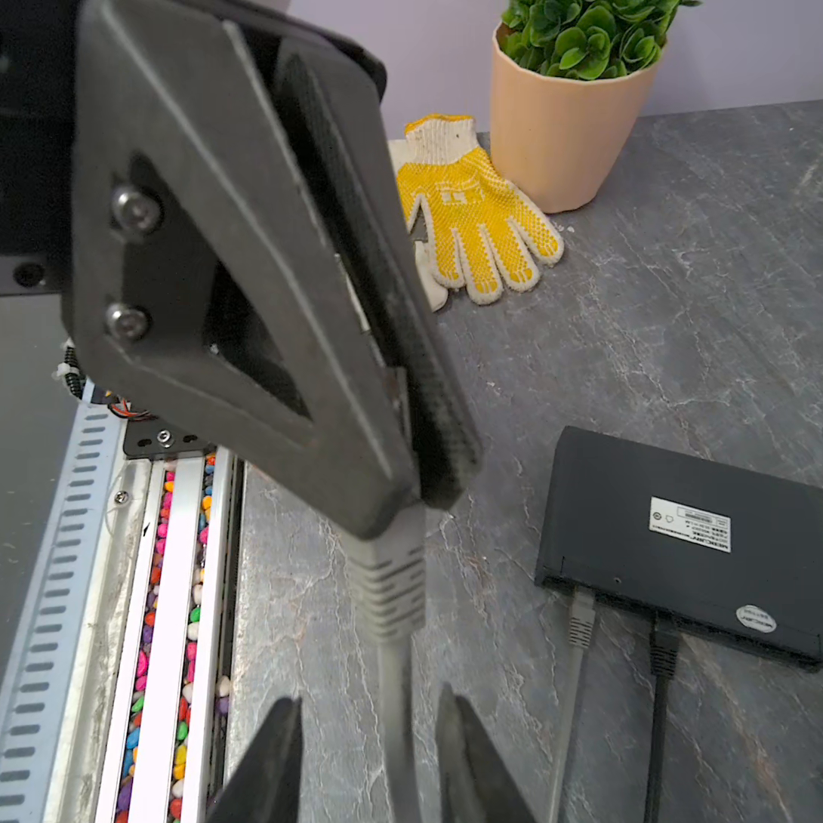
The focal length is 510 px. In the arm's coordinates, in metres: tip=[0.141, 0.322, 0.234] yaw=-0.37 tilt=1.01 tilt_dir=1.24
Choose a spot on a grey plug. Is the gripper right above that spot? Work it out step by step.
Grey plug: at (389, 584)
Spot straight below the gripper: (385, 752)
Offset right in the picture ≈ 0.007 m
Offset up in the picture ≈ 0.019 m
Picture right, in the arm's axes = (cos(yaw), sin(yaw)) = (cos(-0.37), sin(-0.37)) = (0.932, -0.362)
Picture up, in the arm's axes = (-sin(yaw), cos(yaw)) = (0.362, 0.932)
Move = offset right · picture right + offset up · picture up = 0.007 · (0.932, -0.362) + 0.019 · (0.362, 0.932) = (0.013, 0.015) m
New position = tip + move = (0.141, 0.322) + (0.013, 0.015) = (0.154, 0.337) m
Length of the move = √(0.013² + 0.015²) = 0.01985 m
Lined up (within 0.02 m)? 0.01985 < 0.02, so yes
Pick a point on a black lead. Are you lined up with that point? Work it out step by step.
Black lead: at (659, 642)
Spot straight below the gripper: (385, 752)
Offset right in the picture ≈ 0.159 m
Offset up in the picture ≈ 0.050 m
Picture right, in the arm's axes = (cos(yaw), sin(yaw)) = (cos(-0.37), sin(-0.37)) = (0.932, -0.362)
Picture up, in the arm's axes = (-sin(yaw), cos(yaw)) = (0.362, 0.932)
Move = offset right · picture right + offset up · picture up = 0.159 · (0.932, -0.362) + 0.050 · (0.362, 0.932) = (0.166, -0.011) m
New position = tip + move = (0.141, 0.322) + (0.166, -0.011) = (0.307, 0.311) m
Length of the move = √(0.166² + (-0.011)²) = 0.166 m
Lined up (within 0.02 m)? 0.166 ≥ 0.02, so no
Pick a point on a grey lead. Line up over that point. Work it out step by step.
Grey lead: at (580, 620)
Spot straight below the gripper: (385, 752)
Offset right in the picture ≈ 0.117 m
Offset up in the picture ≈ 0.063 m
Picture right, in the arm's axes = (cos(yaw), sin(yaw)) = (cos(-0.37), sin(-0.37)) = (0.932, -0.362)
Picture up, in the arm's axes = (-sin(yaw), cos(yaw)) = (0.362, 0.932)
Move = offset right · picture right + offset up · picture up = 0.117 · (0.932, -0.362) + 0.063 · (0.362, 0.932) = (0.132, 0.016) m
New position = tip + move = (0.141, 0.322) + (0.132, 0.016) = (0.273, 0.338) m
Length of the move = √(0.132² + 0.016²) = 0.133 m
Lined up already (within 0.02 m)? 0.133 ≥ 0.02, so no
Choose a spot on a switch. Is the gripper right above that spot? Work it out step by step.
Switch: at (687, 540)
Spot straight below the gripper: (385, 752)
Offset right in the picture ≈ 0.188 m
Offset up in the picture ≈ 0.103 m
Picture right, in the arm's axes = (cos(yaw), sin(yaw)) = (cos(-0.37), sin(-0.37)) = (0.932, -0.362)
Picture up, in the arm's axes = (-sin(yaw), cos(yaw)) = (0.362, 0.932)
Move = offset right · picture right + offset up · picture up = 0.188 · (0.932, -0.362) + 0.103 · (0.362, 0.932) = (0.213, 0.028) m
New position = tip + move = (0.141, 0.322) + (0.213, 0.028) = (0.354, 0.350) m
Length of the move = √(0.213² + 0.028²) = 0.215 m
Lined up (within 0.02 m)? 0.215 ≥ 0.02, so no
